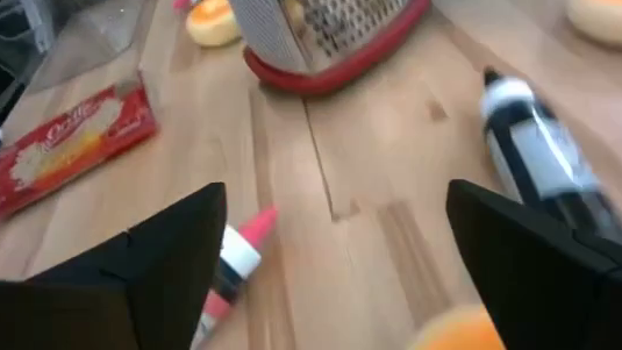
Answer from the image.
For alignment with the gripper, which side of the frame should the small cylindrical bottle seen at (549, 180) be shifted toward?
left
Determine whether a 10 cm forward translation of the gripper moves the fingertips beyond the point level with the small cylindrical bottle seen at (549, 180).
yep
